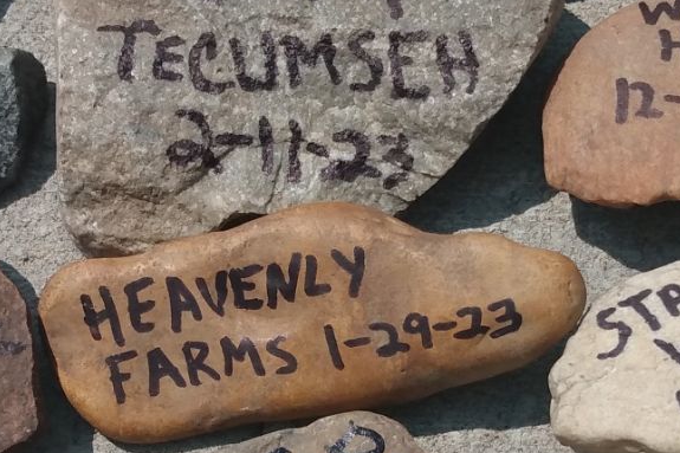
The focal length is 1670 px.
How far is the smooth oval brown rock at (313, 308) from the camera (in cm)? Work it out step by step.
Endpoints: (52, 352), (577, 266)
Physical span ≈ 10.0 cm
Span in pixels = sqrt((577 - 52)^2 + (352 - 266)^2) = 532 px
Distance from the camera = focal length * physical span / span in pixels = 1670 * 10.0 / 532 = 31.4 cm
